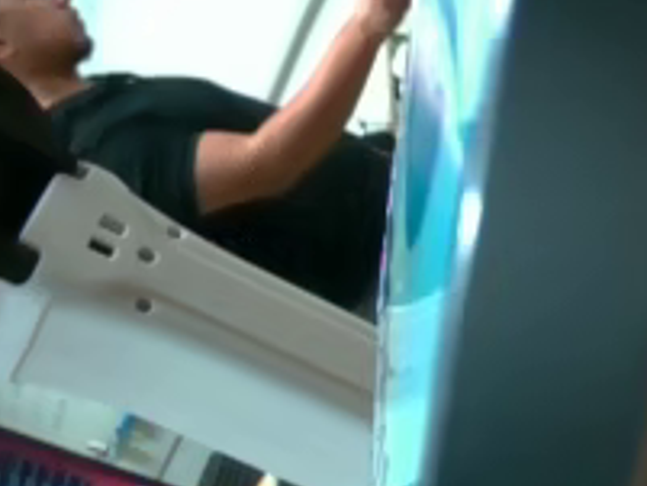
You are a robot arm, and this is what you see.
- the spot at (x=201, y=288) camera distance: 337 mm
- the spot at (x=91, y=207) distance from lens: 335 mm
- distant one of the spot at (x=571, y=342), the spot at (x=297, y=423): the spot at (x=297, y=423)
